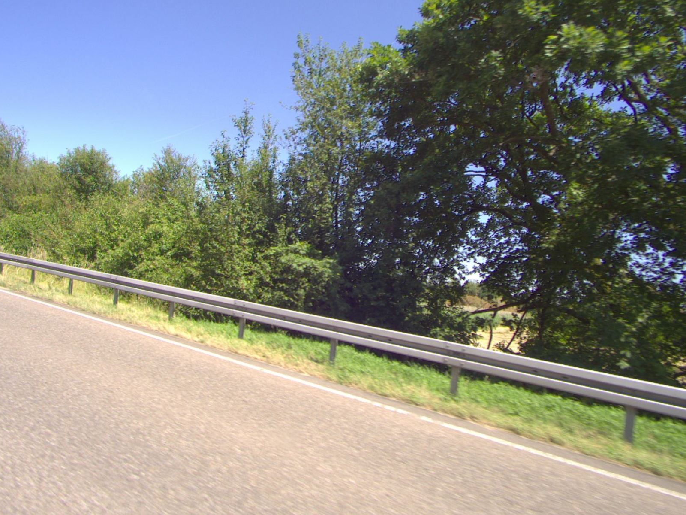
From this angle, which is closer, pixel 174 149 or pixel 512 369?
pixel 512 369

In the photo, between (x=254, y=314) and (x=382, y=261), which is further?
(x=382, y=261)

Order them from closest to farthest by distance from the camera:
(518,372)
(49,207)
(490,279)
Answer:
(518,372), (490,279), (49,207)

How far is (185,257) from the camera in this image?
541 inches

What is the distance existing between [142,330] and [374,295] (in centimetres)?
501

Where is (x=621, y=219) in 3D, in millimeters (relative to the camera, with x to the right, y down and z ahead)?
(5593, -740, 8884)

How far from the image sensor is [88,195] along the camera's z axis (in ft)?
65.0

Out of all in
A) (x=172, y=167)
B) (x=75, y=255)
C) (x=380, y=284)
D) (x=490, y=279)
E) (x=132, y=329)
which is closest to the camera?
(x=132, y=329)

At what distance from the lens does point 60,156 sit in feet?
62.9

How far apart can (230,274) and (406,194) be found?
15.8ft

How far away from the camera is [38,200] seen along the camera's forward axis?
66.9 ft

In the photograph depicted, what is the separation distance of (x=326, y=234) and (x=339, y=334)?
4.78 m

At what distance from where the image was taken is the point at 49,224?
1705cm

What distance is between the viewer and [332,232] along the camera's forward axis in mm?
11048

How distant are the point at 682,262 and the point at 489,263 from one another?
5666mm

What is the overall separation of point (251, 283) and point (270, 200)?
3.08 m

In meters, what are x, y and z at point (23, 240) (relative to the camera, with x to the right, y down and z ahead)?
(-13.58, -0.70, 17.27)

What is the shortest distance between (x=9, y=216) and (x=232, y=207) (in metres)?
14.8

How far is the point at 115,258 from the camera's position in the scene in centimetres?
1339

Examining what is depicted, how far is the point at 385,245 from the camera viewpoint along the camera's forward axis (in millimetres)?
10351

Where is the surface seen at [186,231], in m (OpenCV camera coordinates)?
(-4.78, -0.75, 12.66)

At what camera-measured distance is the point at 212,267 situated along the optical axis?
11.7m

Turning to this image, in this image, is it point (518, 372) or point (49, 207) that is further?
point (49, 207)
